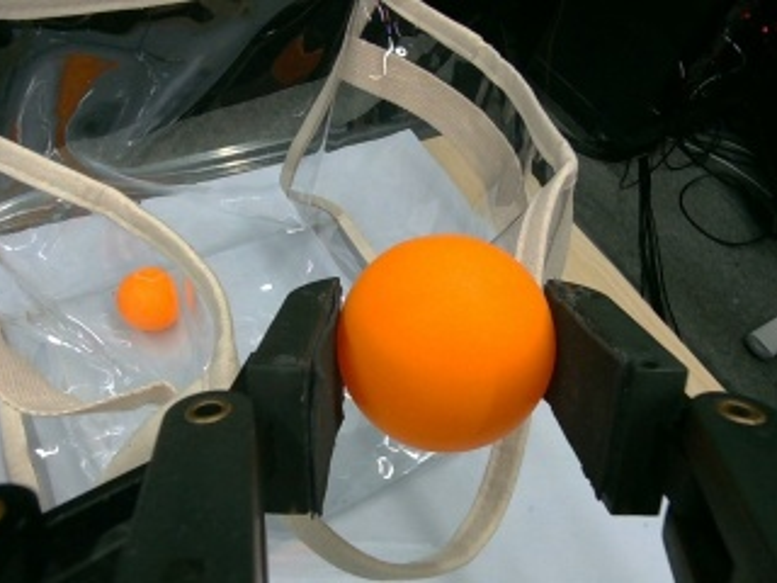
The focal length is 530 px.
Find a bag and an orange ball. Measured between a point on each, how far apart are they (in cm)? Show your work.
Bag: at (83, 178), depth ≈ 16.9 cm
Orange ball: at (144, 297), depth ≈ 31.7 cm
Offset in the image plane ≈ 6.5 cm
Depth offset = 31.7 − 16.9 = 14.8 cm
Distance = √(offset in the image plane² + depth offset²) = √(6.5² + 14.8²) = 16.2 cm
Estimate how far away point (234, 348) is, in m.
0.144
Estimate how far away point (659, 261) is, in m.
1.345
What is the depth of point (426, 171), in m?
0.470
